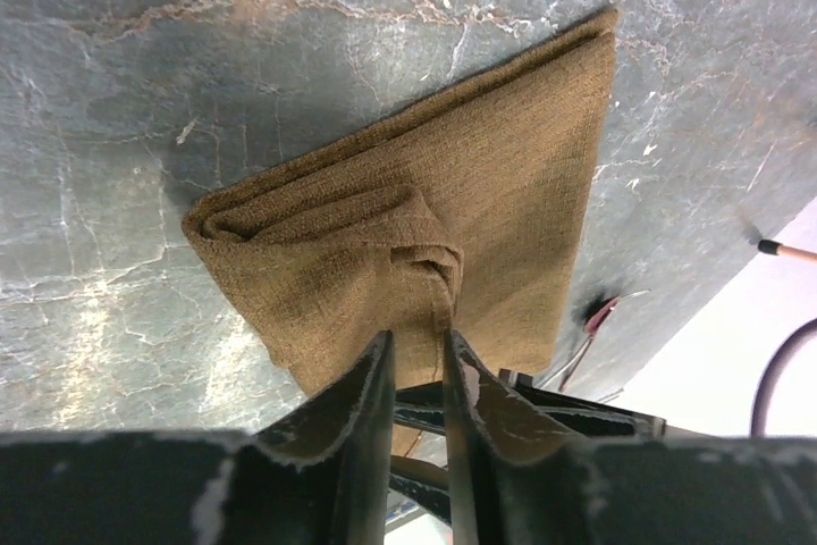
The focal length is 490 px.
**In the approach direction, what's the distance between the fingertips and the plain brown soft-cloth napkin near [403, 233] (inches)?**
1.4 inches

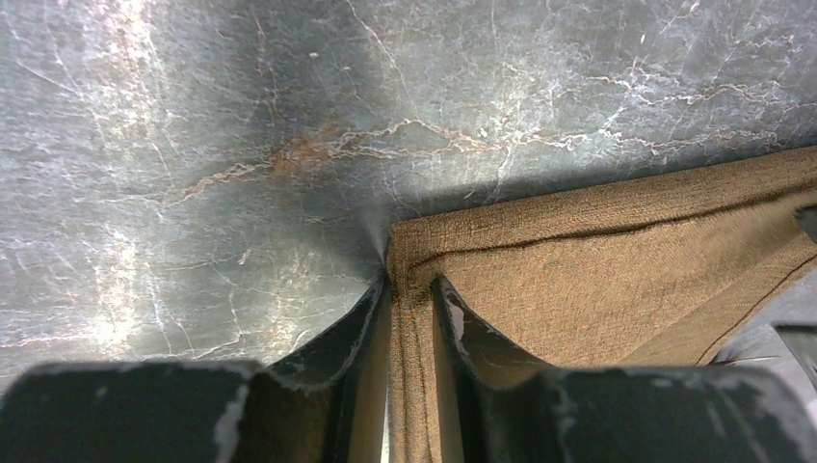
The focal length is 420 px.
**In the approach direction, what's the distance between the fingertips and the plain brown soft-cloth napkin near [617, 272] (inches)?**
0.8 inches

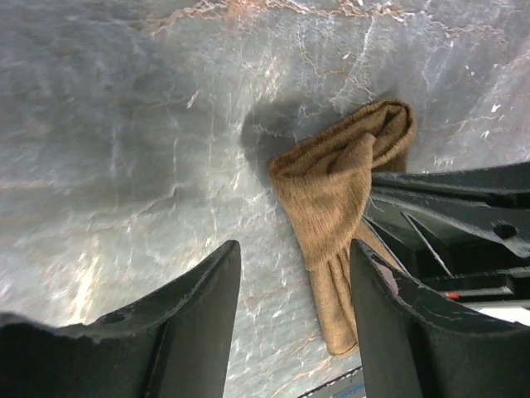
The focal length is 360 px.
**In the approach direction, what's the distance between the fingertips and the plain brown soft-cloth napkin near [320, 173] (inches)?**
1.2 inches

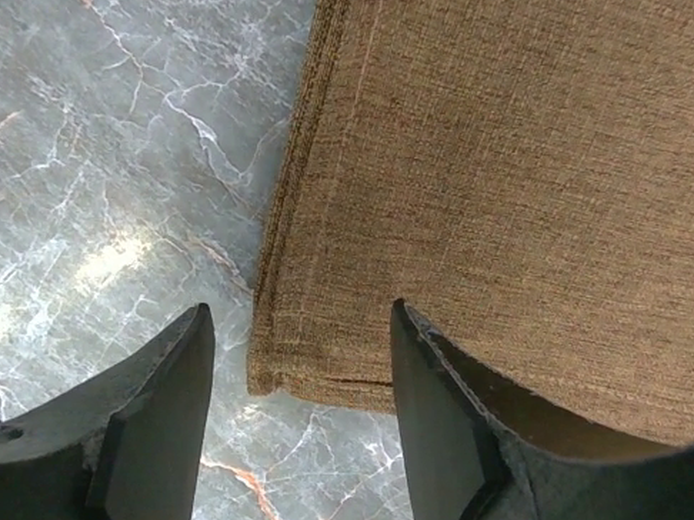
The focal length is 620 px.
**In the approach direction, what's the distance between the fingertips and the plain brown soft-cloth napkin near [603, 153] (inches)?**
1.2 inches

